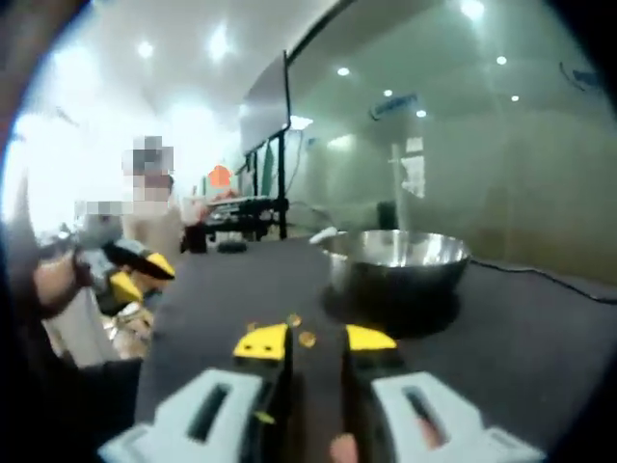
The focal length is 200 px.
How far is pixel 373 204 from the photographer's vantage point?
32.66 inches

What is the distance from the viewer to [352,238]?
1.075 feet

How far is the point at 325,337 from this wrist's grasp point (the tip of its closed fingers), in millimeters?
94

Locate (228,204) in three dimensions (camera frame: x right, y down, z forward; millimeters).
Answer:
(-379, -129, 813)

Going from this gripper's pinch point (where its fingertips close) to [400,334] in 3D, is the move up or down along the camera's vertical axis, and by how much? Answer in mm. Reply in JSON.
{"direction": "down", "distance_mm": 57}

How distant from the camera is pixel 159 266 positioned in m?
0.201

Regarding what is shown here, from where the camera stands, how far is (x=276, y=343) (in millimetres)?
80

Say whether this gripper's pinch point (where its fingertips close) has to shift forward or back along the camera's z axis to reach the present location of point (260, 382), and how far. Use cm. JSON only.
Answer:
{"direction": "back", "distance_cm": 7.7}

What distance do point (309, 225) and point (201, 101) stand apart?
9.200ft

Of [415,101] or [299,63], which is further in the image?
[299,63]

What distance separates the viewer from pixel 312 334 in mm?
206

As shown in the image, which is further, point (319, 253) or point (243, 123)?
point (243, 123)

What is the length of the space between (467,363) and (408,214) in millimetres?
628

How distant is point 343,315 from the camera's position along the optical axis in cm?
24.5

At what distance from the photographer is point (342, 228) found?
1030 millimetres

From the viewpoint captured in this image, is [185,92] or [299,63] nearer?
[299,63]

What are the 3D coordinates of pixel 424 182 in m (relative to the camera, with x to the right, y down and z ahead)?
(0.363, -0.172, 0.599)

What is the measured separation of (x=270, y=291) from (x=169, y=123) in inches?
142.24

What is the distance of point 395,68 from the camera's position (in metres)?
0.564

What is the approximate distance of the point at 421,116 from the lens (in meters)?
0.543

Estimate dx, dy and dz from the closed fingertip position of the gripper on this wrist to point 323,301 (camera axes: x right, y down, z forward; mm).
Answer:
(-1, 45, 161)

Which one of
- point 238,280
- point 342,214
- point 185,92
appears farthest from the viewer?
point 185,92

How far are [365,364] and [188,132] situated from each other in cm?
367.4

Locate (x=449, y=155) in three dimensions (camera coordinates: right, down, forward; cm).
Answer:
(40.9, -24.0, 49.3)

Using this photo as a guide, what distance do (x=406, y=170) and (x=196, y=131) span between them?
10.932 ft

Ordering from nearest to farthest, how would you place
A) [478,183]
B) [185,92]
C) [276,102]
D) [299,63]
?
[478,183], [276,102], [299,63], [185,92]

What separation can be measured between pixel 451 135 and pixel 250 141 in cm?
95.7
